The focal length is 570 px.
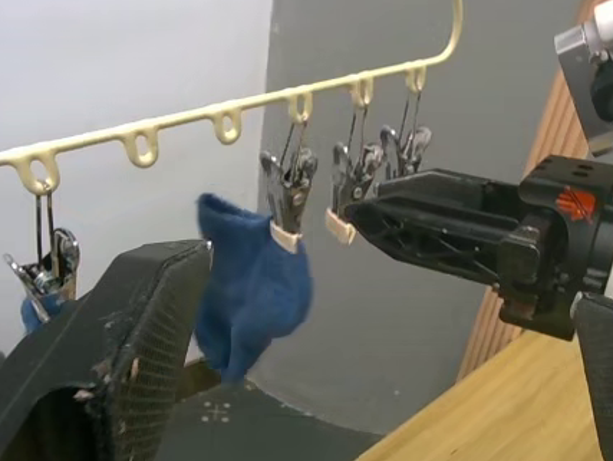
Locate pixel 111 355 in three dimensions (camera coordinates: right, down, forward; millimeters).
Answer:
(-22, 14, 65)

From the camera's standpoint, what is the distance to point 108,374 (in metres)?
0.062

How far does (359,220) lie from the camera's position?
20.8 cm

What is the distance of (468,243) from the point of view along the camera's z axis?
0.184 metres

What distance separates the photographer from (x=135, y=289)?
0.076 m

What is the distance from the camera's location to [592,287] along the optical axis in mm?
173

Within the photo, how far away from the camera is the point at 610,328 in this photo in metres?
0.089

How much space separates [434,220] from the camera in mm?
191

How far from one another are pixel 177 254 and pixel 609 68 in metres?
0.135

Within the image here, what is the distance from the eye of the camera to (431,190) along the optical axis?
0.201m

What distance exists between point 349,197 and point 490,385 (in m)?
0.298

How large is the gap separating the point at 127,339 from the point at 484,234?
13.9 cm

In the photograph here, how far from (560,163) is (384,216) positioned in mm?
64

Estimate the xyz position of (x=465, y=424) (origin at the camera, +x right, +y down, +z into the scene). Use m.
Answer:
(0.118, 0.144, 0.406)

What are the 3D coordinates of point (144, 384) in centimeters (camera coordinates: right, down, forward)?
(-2.0, 1.9, 7.1)

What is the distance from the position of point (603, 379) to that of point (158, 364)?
0.233 ft

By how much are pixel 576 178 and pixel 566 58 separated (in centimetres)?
3.9

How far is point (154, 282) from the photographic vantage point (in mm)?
77
